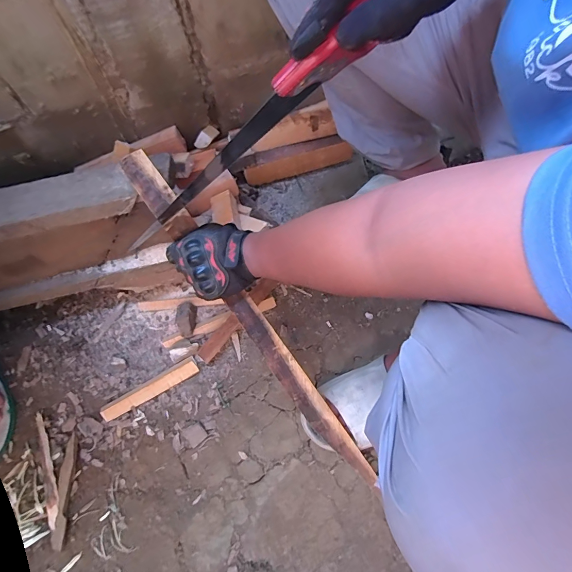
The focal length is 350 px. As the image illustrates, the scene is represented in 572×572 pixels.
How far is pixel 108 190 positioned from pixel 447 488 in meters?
0.557

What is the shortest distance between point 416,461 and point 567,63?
235 millimetres

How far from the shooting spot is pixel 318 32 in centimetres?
28.5

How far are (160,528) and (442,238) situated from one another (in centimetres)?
62.5

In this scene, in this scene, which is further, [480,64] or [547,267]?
[480,64]

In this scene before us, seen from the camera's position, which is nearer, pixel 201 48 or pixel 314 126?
pixel 201 48

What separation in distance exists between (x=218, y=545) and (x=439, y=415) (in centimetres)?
55.1

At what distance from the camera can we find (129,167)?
19.61 inches

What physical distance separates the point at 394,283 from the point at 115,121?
67.9 centimetres

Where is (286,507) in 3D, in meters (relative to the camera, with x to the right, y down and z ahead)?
(0.001, 0.357, 0.563)

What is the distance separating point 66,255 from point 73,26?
0.353 meters

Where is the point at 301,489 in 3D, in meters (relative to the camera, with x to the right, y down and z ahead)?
(0.025, 0.333, 0.571)

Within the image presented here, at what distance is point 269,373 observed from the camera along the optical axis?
643 millimetres

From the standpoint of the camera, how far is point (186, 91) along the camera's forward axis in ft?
2.164

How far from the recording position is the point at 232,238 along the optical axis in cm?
47.8

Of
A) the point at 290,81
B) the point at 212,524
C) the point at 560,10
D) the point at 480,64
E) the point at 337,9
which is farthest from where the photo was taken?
the point at 212,524

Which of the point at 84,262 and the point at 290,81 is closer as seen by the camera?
the point at 290,81

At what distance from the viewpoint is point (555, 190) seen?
6.10 inches

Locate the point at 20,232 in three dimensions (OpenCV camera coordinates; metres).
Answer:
(-0.395, -0.080, 0.519)

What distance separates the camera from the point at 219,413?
2.027ft

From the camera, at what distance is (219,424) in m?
0.612

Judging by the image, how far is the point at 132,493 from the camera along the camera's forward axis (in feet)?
1.903

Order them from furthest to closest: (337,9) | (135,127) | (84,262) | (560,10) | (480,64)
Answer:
(135,127) → (84,262) → (480,64) → (337,9) → (560,10)
